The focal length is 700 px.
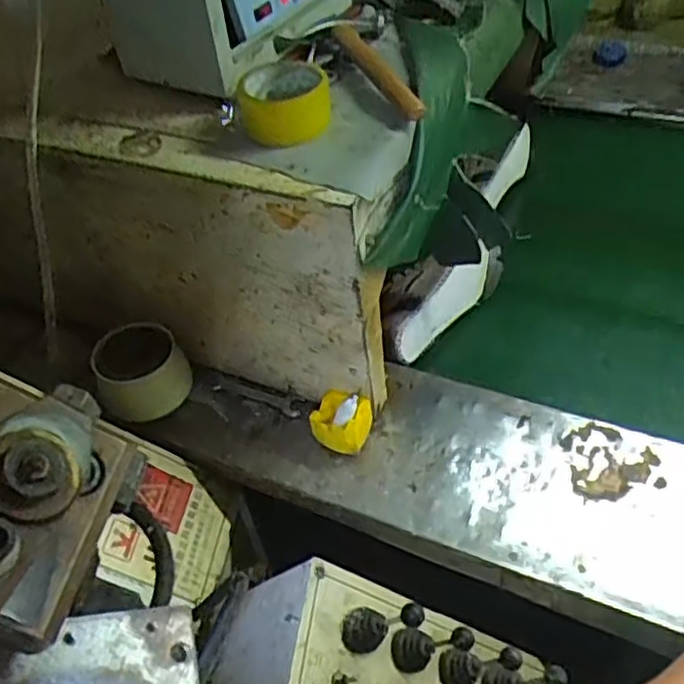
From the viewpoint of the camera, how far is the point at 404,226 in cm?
77.1

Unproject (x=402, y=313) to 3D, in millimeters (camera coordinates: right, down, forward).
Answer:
(86, -40, 993)

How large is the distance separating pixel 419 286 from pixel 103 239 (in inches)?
17.55

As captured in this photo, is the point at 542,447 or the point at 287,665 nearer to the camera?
the point at 287,665

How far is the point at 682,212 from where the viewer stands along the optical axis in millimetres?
1401

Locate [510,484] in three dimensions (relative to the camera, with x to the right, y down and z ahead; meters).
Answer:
(0.202, 0.171, 0.840)

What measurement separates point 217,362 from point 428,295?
1.030ft

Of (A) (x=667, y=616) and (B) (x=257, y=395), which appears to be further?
(B) (x=257, y=395)

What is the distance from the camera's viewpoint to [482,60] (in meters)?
1.002

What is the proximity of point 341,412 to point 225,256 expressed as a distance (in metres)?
0.230

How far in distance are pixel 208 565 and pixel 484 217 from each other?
56.3cm

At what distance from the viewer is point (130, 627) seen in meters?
0.369

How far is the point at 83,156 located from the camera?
2.594ft

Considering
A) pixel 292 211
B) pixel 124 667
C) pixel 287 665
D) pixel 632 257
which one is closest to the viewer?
pixel 124 667

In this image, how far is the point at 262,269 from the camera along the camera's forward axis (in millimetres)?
787

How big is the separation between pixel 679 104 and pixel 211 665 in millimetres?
1282

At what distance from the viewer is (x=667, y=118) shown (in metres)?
1.318

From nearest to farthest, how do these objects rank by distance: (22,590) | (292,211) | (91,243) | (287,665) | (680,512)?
(22,590) → (287,665) → (292,211) → (680,512) → (91,243)

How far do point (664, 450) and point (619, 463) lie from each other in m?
0.054

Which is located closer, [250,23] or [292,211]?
[292,211]

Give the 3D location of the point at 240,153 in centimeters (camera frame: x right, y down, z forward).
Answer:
(-11.0, -20.4, 75.6)

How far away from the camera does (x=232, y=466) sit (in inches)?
35.19

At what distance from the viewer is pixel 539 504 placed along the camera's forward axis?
2.694 ft
